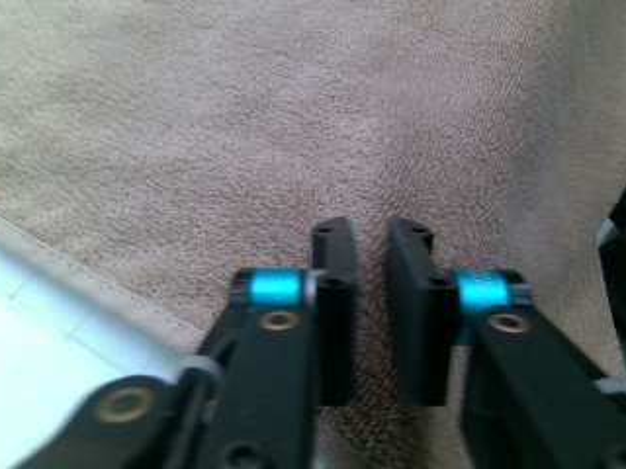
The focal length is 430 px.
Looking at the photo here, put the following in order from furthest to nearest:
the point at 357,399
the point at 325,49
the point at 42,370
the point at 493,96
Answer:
the point at 325,49 > the point at 493,96 > the point at 42,370 > the point at 357,399

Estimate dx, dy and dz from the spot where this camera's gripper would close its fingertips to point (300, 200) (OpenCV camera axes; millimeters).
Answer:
(-17, -17, 5)

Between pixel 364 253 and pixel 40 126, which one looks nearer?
pixel 364 253

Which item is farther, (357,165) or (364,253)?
(357,165)

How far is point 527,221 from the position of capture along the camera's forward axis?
127 millimetres

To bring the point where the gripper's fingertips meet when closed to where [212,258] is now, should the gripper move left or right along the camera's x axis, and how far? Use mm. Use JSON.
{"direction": "left", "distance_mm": 38}

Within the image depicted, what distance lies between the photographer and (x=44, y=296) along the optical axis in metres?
0.122

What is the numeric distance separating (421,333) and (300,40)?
0.140 m

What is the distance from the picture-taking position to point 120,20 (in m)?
0.188

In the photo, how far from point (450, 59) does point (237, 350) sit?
0.145 m

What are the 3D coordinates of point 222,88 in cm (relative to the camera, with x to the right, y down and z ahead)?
(-3.4, -5.5, 16.3)

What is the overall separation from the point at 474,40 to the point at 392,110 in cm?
5.6

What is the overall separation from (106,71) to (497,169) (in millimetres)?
152

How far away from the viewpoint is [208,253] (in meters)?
0.105

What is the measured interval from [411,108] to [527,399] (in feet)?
0.367

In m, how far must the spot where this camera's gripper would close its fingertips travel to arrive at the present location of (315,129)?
0.052

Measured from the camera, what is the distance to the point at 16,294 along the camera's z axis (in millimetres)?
123

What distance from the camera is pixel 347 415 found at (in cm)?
8.7

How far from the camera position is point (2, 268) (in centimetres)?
12.8

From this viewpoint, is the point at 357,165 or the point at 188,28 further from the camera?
the point at 188,28

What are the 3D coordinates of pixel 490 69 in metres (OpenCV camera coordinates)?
(0.066, -0.062, 0.156)

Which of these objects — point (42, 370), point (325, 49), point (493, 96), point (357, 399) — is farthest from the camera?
point (325, 49)

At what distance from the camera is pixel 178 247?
4.21 inches

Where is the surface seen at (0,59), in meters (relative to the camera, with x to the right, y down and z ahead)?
(-0.129, -0.072, 0.179)

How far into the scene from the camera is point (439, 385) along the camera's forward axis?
0.080m

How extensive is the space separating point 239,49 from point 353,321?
0.138 metres

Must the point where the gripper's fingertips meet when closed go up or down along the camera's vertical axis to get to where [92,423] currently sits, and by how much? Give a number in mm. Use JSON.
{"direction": "down", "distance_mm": 17}
